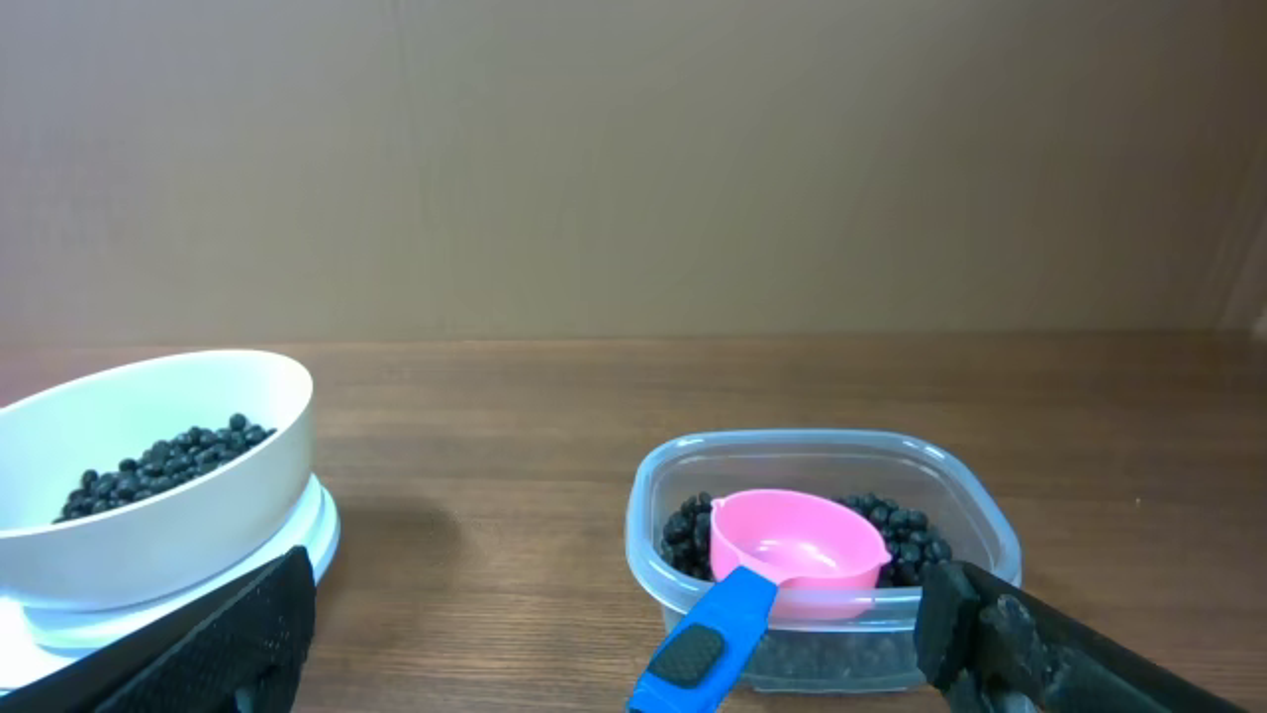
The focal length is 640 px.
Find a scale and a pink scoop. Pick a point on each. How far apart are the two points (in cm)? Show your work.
Scale: pixel (50, 636), depth: about 28.2 cm
Pink scoop: pixel (794, 535), depth: about 30.6 cm
Gap in the image plane: about 33.8 cm
Depth gap = 30.6 - 28.2 = 2.4 cm
Total distance = sqrt(gap in the image plane^2 + depth gap^2) = sqrt(33.8^2 + 2.4^2) = 33.9 cm
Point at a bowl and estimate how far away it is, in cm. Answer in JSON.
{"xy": [107, 561], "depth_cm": 26.1}
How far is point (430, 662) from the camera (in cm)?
30.5
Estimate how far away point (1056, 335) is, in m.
0.601
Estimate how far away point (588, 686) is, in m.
0.291
